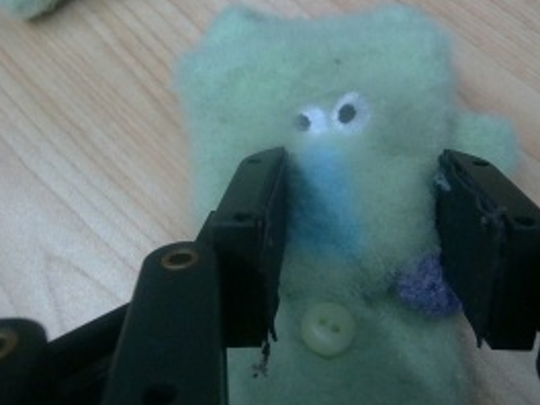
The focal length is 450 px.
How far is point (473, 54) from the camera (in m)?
0.138
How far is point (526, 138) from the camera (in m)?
0.127
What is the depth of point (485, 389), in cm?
10.3
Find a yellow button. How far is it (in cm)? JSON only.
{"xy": [326, 322], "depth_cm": 9.5}
